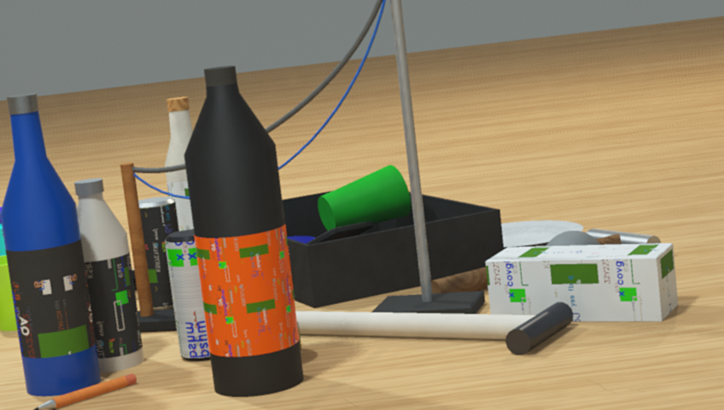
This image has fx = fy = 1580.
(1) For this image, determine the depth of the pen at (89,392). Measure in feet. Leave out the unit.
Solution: 5.1
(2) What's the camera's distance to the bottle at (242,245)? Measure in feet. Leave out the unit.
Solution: 4.9
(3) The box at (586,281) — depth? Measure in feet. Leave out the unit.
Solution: 5.4
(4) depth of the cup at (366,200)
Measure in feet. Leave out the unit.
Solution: 6.8
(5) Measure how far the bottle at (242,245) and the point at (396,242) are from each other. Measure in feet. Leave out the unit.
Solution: 1.4
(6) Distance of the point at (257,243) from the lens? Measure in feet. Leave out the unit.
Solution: 4.9
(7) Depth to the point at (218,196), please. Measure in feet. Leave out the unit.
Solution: 4.8
